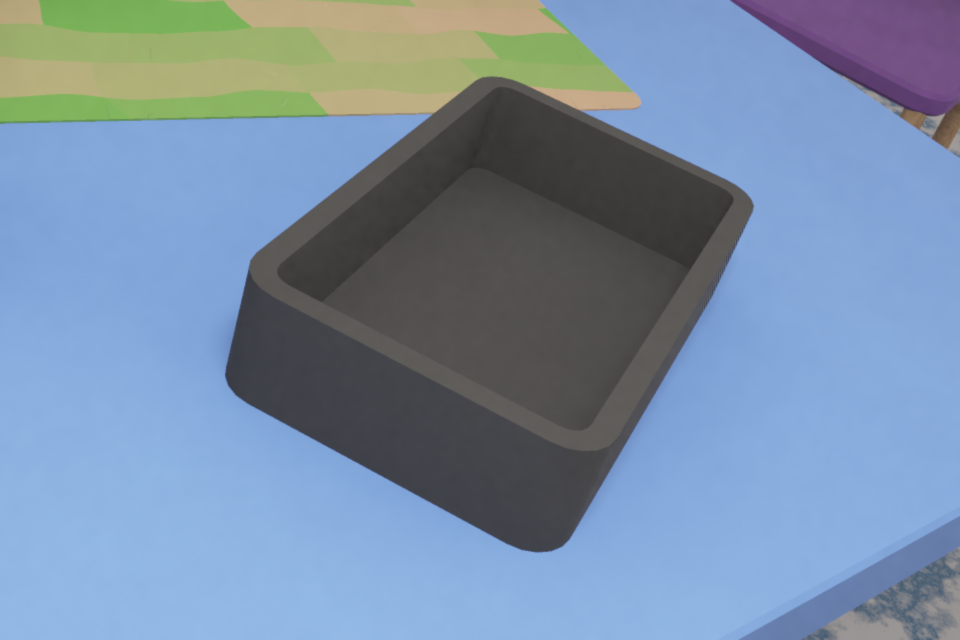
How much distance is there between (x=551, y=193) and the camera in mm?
518

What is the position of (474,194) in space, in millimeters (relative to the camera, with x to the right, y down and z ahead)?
(-2, -47, 507)

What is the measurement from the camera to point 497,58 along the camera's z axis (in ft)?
2.00

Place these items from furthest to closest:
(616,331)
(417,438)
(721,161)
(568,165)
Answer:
1. (721,161)
2. (568,165)
3. (616,331)
4. (417,438)

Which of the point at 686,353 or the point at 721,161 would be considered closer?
the point at 686,353

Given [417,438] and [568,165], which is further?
[568,165]

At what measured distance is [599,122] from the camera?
1.647 ft

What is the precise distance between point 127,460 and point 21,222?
4.19 inches

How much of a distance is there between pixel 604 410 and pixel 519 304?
99 millimetres

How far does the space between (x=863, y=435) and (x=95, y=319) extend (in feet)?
0.83

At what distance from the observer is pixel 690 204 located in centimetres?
49.7

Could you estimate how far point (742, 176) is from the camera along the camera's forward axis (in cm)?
58.9

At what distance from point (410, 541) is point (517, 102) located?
20.3cm

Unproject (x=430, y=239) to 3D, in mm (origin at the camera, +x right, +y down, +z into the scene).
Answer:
(-17, -28, 474)

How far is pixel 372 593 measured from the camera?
343 millimetres

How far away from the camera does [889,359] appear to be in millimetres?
504

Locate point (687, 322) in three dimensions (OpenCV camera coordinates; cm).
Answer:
(6.4, 0.1, 41.8)

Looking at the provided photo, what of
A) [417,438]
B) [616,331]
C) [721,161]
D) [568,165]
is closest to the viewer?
[417,438]

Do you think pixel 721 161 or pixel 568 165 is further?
pixel 721 161

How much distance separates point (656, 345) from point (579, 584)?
0.07 meters

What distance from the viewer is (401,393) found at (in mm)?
361

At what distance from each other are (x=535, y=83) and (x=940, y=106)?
3.703ft

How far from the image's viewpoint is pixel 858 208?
0.60 metres
